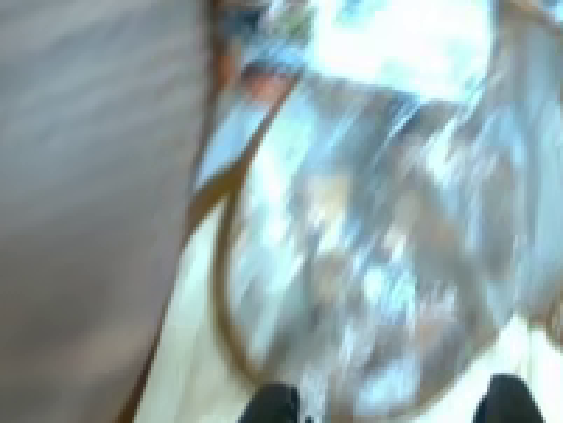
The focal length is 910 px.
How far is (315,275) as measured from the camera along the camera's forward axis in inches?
9.79

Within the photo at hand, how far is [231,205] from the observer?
0.812 feet

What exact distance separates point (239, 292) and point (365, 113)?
5.9 centimetres

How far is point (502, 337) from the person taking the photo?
26.3cm

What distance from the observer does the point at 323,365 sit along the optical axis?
25.2cm

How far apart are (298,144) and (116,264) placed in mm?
59

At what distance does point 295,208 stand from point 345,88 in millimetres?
35

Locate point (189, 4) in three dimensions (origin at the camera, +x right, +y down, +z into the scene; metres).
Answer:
(-0.025, -0.057, 0.249)

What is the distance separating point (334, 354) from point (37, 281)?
8.1 centimetres

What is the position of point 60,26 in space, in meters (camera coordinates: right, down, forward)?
(-0.058, -0.049, 0.238)

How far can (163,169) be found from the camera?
25.1cm

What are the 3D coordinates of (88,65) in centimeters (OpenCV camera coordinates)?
(-5.1, -3.9, 24.2)

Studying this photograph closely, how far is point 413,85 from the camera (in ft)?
0.79

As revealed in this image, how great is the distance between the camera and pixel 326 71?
23.5 cm

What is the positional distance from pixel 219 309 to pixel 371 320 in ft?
0.14

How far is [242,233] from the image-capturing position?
246 millimetres

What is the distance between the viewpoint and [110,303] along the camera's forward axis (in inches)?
9.82

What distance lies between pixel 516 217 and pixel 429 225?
0.03 metres
